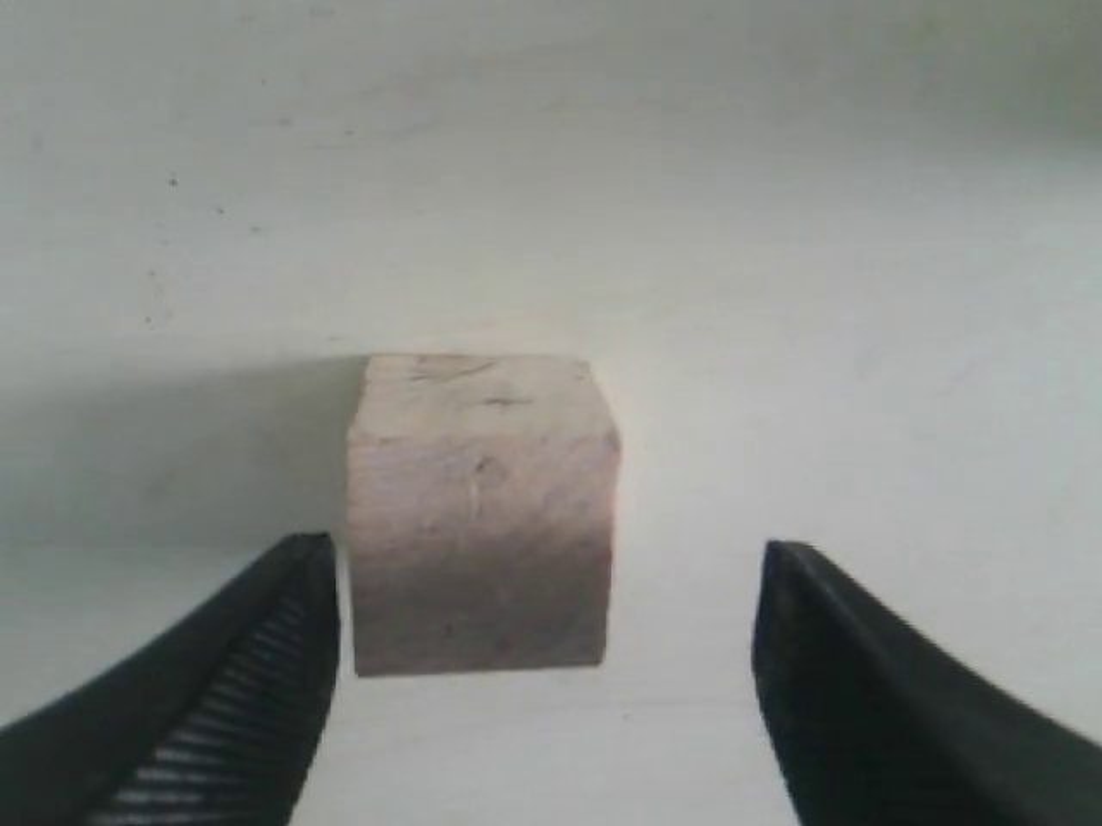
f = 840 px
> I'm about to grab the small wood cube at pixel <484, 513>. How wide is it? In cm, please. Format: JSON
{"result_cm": 3.7}
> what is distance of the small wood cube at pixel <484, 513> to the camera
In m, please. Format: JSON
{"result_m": 0.119}
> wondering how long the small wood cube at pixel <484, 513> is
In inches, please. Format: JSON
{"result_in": 2.1}
